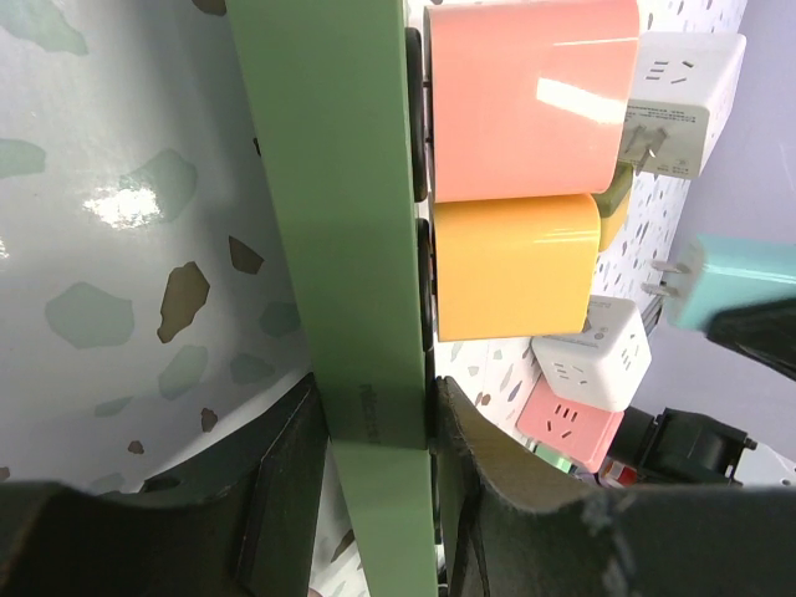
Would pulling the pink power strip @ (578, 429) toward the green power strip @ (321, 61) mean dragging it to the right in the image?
no
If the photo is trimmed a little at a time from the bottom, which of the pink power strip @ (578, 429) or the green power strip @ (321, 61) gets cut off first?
the pink power strip
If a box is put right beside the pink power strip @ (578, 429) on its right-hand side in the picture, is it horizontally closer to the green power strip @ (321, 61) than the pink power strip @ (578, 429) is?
no
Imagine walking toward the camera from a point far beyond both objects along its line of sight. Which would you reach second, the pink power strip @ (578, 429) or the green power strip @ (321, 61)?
the green power strip
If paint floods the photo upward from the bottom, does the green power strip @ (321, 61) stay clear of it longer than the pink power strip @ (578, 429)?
yes
